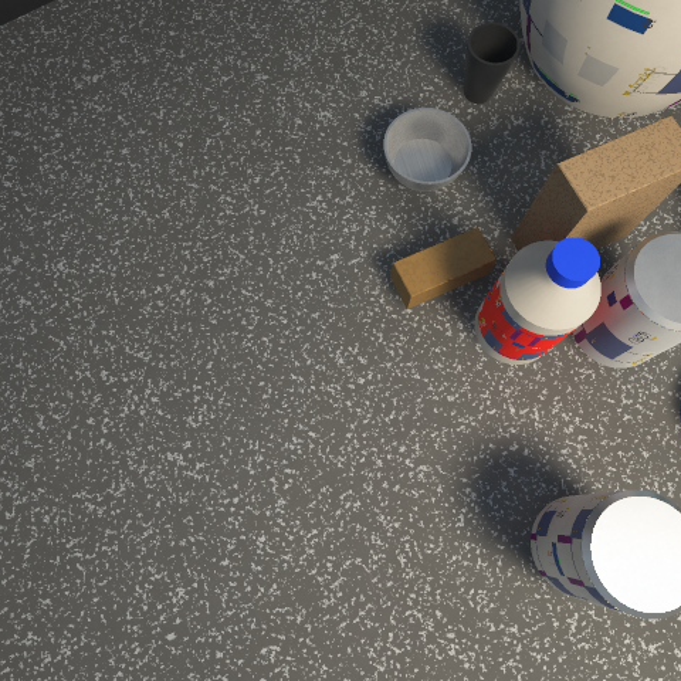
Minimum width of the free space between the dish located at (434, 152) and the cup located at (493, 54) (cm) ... 4.1
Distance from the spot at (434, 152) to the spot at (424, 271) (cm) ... 13.2
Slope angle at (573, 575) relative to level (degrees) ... 90
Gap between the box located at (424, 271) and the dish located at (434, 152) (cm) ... 4.7
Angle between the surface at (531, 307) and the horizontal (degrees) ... 54
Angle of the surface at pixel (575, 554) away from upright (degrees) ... 0
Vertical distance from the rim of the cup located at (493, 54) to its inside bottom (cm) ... 5.9
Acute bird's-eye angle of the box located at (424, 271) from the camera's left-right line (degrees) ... 25
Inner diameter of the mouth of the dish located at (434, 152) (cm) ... 7.1
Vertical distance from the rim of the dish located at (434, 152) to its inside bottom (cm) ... 2.9
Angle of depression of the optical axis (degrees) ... 74
